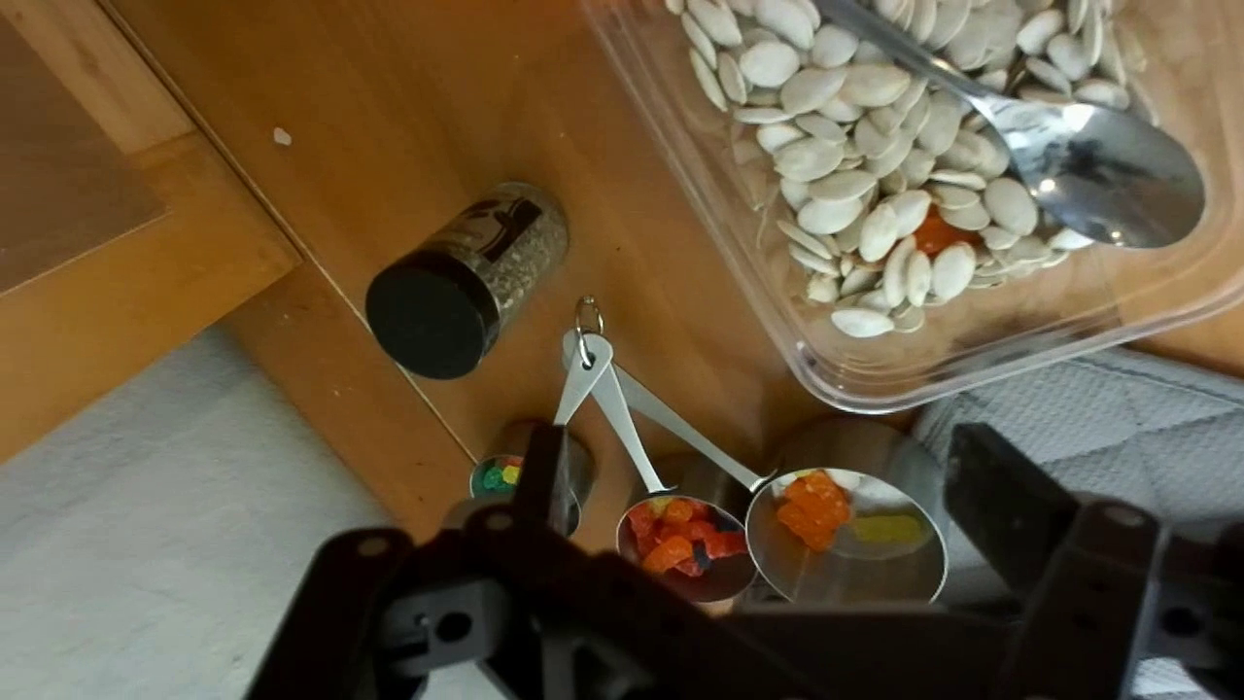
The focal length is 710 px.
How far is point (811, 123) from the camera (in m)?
0.22
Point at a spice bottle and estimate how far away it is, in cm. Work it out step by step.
Position in the image: (447, 297)
Edge pixels: (437, 232), (507, 325)
Span in pixels = sqrt((507 - 437)**2 + (325 - 232)**2) = 116 px
Real span ~ 4.1 cm
Distance = focal length * real span / span in pixels = 710 * 4.1 / 116 = 25.1 cm
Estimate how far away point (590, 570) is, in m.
0.10
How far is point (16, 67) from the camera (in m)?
0.28
